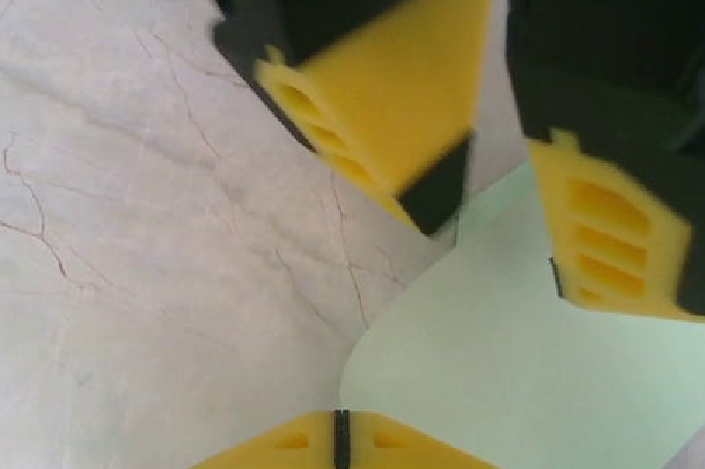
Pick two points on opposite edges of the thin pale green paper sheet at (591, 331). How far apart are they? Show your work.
Actual size ≈ 9.2 cm
Opposite edges: (462, 227), (703, 423)
Size in pixels = √((703 − 462)² + (423 − 227)²) = 311 px
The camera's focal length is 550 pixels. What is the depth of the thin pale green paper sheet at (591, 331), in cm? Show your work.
Depth = focal length × actual size ÷ size in pixels = 550 × 9.2 ÷ 311 = 16.3 cm
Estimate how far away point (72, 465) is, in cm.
13.2
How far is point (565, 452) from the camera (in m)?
0.16
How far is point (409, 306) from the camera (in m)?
0.16
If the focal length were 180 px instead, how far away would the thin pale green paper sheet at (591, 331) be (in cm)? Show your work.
Depth = focal length × actual size ÷ size in pixels = 180 × 9.2 ÷ 311 = 5.3 cm
